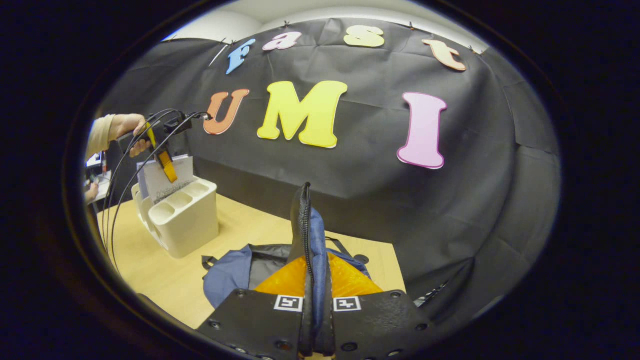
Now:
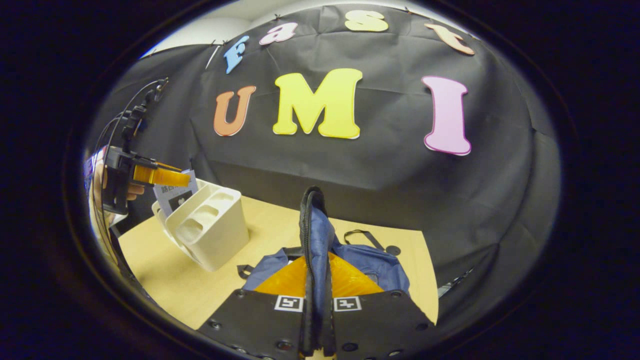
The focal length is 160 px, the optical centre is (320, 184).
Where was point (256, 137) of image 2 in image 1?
[241, 138]
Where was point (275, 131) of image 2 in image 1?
[259, 134]
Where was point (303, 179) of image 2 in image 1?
[279, 182]
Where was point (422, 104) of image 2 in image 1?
[399, 119]
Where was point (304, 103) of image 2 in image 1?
[290, 110]
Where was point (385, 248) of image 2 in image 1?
[353, 256]
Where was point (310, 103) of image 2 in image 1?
[295, 111]
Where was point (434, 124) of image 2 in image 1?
[408, 138]
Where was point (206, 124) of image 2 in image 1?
[197, 120]
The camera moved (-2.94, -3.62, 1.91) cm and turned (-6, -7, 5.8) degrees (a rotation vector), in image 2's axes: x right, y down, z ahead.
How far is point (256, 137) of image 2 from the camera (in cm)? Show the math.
In image 1: (241, 138)
Lens distortion: too large to triangulate
Estimated depth ~ 65.0 cm
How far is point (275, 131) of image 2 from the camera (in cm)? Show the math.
In image 1: (259, 134)
Lens distortion: too large to triangulate
Estimated depth ~ 61.4 cm
